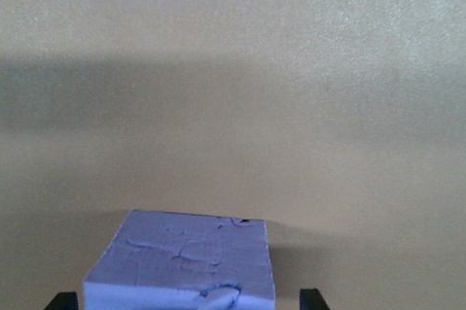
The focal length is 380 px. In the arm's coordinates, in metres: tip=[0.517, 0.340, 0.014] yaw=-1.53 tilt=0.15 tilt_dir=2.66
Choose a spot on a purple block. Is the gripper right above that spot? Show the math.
Purple block: at (179, 290)
Where the gripper would land: (190, 294)
Offset right in the picture ~ 0.002 m
Offset up in the picture ~ 0.029 m
Picture right, in the arm's axes = (cos(yaw), sin(yaw)) = (cos(-1.53), sin(-1.53)) = (0.041, -0.999)
Picture up, in the arm's axes = (-sin(yaw), cos(yaw)) = (0.999, 0.041)
Move = offset right * picture right + offset up * picture up = 0.002 * (0.041, -0.999) + 0.029 * (0.999, 0.041) = (0.029, -0.001) m
Goal = tip + move = (0.517, 0.340) + (0.029, -0.001) = (0.546, 0.339) m
Distance to move = sqrt(0.029**2 + (-0.001)**2) = 0.029 m
Lined up (within 0.02 m)? 0.029 >= 0.02, so no
